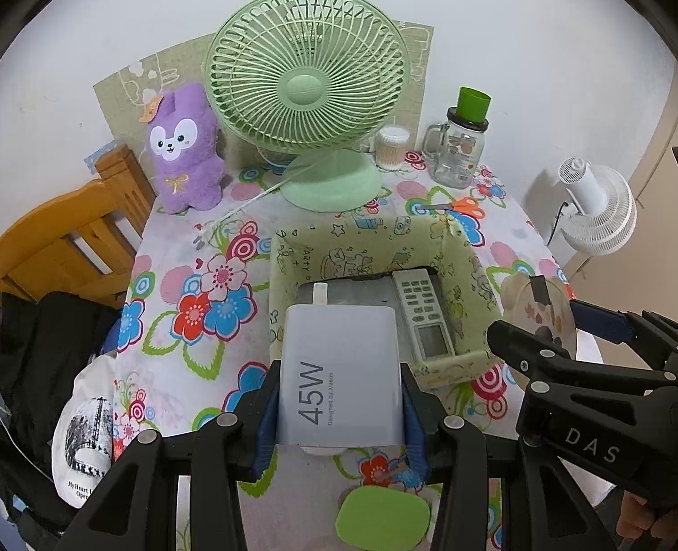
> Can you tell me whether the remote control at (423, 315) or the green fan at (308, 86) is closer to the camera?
The green fan
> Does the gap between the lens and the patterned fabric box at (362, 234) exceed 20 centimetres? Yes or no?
Yes
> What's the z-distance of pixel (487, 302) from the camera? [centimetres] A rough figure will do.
22 centimetres
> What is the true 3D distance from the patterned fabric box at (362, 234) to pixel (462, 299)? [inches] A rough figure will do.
5 inches
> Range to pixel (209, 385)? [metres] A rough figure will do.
0.27 metres
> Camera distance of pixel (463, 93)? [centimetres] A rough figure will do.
33 centimetres
